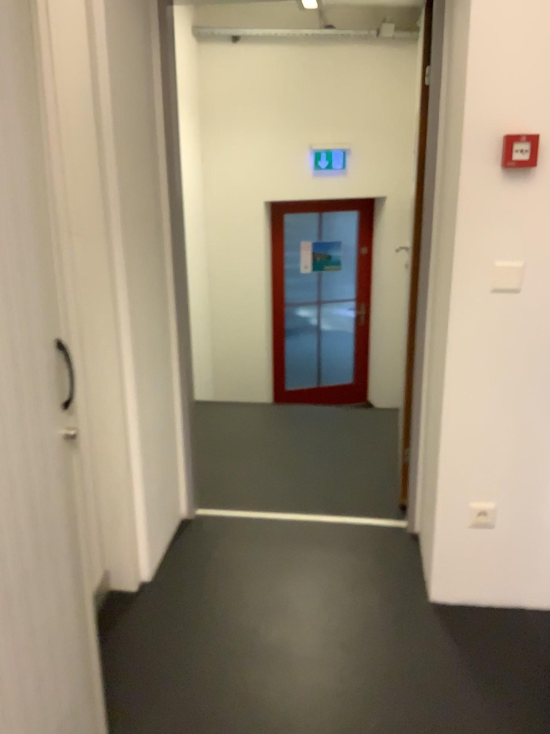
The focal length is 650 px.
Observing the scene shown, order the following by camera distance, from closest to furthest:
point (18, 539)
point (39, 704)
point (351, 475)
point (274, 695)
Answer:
point (18, 539) < point (39, 704) < point (274, 695) < point (351, 475)

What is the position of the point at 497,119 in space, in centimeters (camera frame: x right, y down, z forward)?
(62, -69, 179)

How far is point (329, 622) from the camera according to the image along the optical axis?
7.24 feet

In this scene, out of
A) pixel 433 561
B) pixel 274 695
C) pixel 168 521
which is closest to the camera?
pixel 274 695

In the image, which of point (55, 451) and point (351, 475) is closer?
point (55, 451)

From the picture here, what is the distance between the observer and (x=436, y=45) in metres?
2.15

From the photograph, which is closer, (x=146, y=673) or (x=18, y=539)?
(x=18, y=539)

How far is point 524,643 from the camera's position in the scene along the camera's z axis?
211 centimetres

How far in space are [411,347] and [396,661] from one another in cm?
115

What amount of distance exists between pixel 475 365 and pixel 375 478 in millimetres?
1249

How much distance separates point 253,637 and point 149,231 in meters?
1.40

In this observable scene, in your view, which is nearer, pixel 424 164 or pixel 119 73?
pixel 119 73

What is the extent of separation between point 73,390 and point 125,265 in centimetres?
50

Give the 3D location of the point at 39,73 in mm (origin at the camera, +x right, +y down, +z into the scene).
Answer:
(-426, -531, 1166)

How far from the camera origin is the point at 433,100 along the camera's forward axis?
2.16 m

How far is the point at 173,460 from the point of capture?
268cm

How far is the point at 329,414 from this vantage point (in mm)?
3923

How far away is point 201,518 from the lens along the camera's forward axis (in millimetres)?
2799

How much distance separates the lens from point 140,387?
2274 millimetres

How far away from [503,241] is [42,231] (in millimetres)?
1300

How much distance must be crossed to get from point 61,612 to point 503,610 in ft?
5.11

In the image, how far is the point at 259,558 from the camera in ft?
8.34

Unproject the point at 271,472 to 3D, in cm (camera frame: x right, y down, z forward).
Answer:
(-2, 52, 322)
